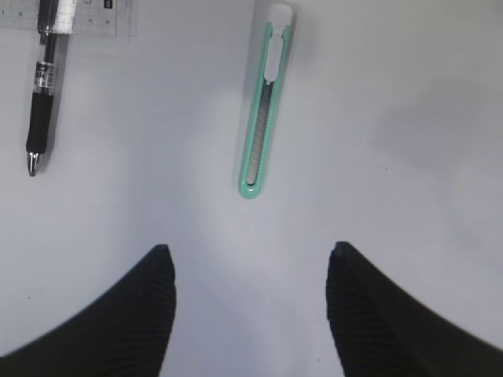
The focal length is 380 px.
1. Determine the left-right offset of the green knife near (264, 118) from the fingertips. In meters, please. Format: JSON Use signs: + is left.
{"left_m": -0.013}
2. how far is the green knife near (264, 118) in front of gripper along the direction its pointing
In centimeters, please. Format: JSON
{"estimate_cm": 15.2}
